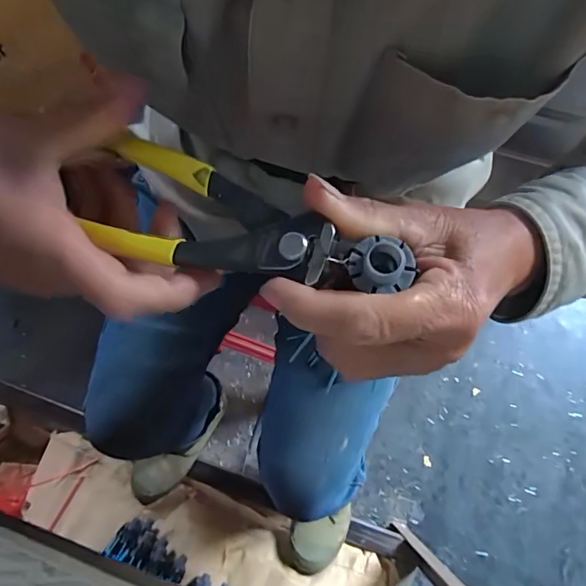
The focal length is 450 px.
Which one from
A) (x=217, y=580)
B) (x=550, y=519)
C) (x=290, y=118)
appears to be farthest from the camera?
(x=550, y=519)

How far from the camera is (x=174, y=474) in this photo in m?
0.790

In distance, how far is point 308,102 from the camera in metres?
0.218

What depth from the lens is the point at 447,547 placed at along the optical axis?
2.961 ft

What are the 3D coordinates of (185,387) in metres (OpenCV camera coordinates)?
(-0.120, 0.103, 0.513)

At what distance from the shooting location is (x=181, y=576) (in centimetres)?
71.3

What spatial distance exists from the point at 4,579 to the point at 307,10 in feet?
1.011

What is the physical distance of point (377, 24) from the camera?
0.175 m

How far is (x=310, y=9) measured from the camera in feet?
0.558

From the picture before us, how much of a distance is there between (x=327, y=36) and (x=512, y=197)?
0.387 ft

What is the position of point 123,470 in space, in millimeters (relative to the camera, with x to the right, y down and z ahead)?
(-299, 308, 817)

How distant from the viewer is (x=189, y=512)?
787 millimetres

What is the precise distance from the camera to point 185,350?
50.3 cm

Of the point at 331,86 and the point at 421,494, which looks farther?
the point at 421,494

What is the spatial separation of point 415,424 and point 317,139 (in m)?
0.850

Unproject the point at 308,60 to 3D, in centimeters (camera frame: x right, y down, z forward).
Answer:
(0.7, -10.2, 19.3)

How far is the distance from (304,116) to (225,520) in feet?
2.457

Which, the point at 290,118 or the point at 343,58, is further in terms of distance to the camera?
the point at 290,118

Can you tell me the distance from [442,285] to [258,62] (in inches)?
4.84

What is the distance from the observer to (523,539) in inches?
35.76

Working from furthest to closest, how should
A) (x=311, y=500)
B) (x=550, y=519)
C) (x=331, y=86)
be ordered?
(x=550, y=519)
(x=311, y=500)
(x=331, y=86)

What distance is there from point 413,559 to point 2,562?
0.729 meters

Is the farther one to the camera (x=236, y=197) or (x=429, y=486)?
(x=429, y=486)
